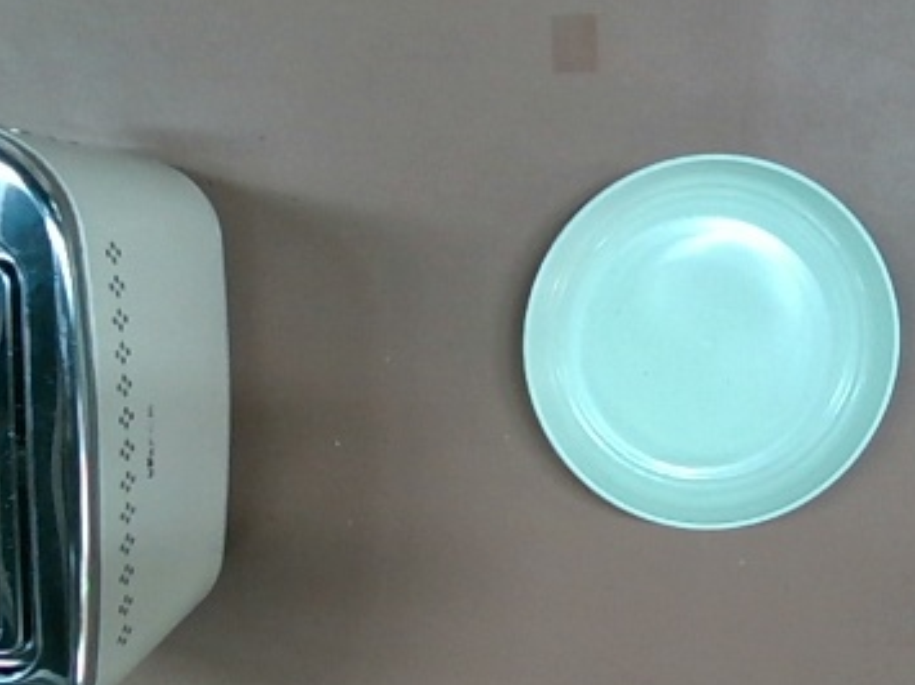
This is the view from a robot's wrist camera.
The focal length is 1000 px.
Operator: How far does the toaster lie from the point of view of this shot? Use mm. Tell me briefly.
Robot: The toaster lies at roughly 357 mm from the camera.
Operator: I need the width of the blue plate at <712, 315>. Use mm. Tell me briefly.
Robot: In reality, the blue plate at <712, 315> is 200 mm wide.
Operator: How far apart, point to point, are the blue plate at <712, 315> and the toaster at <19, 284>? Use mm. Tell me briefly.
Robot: The distance of the blue plate at <712, 315> from the toaster at <19, 284> is about 330 mm.
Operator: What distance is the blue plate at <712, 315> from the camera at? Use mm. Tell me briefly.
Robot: The blue plate at <712, 315> appears at a camera distance of 541 mm.
